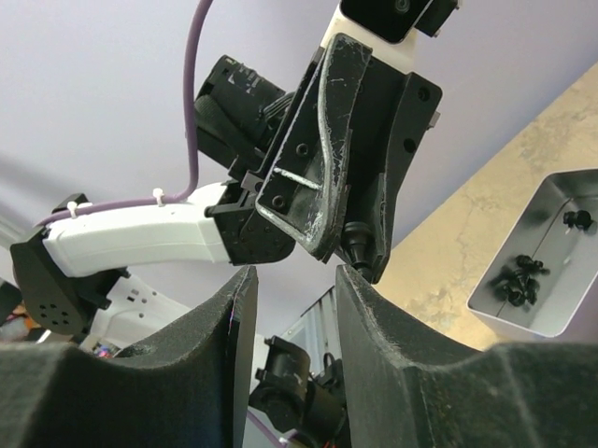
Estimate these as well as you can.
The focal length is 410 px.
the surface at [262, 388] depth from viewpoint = 45.6 cm.
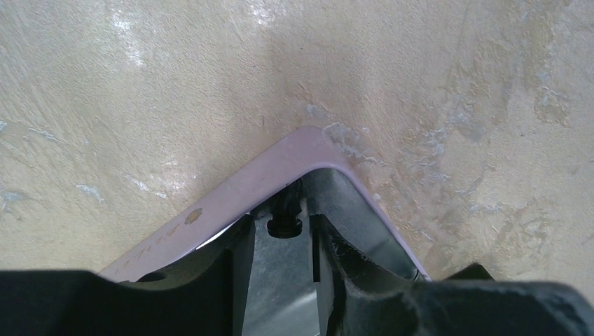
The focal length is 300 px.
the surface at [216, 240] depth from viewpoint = 10.5 cm.
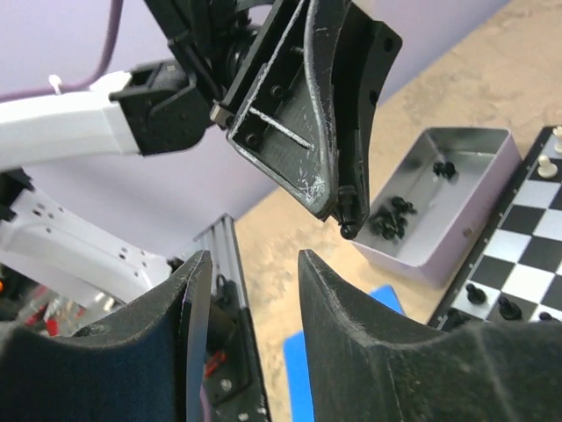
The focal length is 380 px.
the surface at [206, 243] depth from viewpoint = 78.7 cm.
